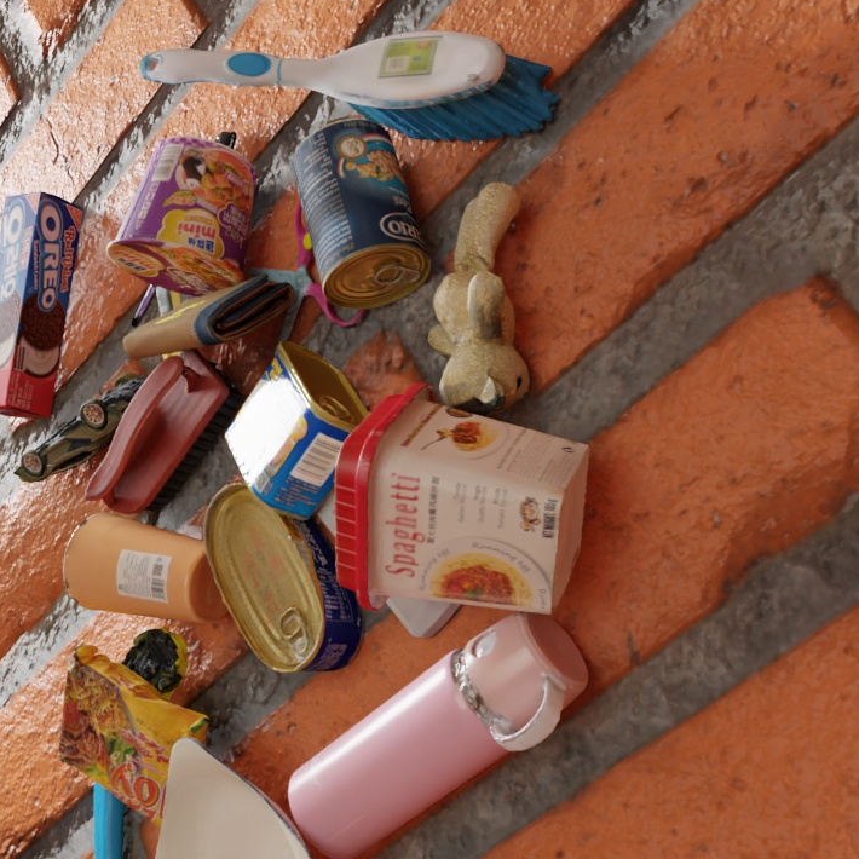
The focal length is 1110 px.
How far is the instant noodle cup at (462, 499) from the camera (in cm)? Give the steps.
Edges: (336, 499), (585, 499)
Physical size across the line of sight ≈ 14.3 cm
Apparent size = 585 − 336 = 249 px
Distance = focal length × physical size / apparent size = 1110 × 14.3 / 249 = 63.7 cm
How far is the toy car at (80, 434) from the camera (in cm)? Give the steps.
Edges: (22, 481), (145, 378)
Physical size across the line of sight ≈ 13.5 cm
Apparent size = √((145 − 22)² + (481 − 378)²) = 160 px
Distance = focal length × physical size / apparent size = 1110 × 13.5 / 160 = 93.7 cm
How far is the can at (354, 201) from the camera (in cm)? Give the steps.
Edges: (329, 123), (384, 305)
Physical size across the line of sight ≈ 13.3 cm
Apparent size = √((384 − 329)² + (305 − 123)²) = 190 px
Distance = focal length × physical size / apparent size = 1110 × 13.3 / 190 = 77.7 cm
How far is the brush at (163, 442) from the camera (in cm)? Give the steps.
Edges: (213, 366), (106, 506)
Physical size across the line of sight ≈ 13.9 cm
Apparent size = √((213 − 106)² + (506 − 366)²) = 176 px
Distance = focal length × physical size / apparent size = 1110 × 13.9 / 176 = 87.7 cm
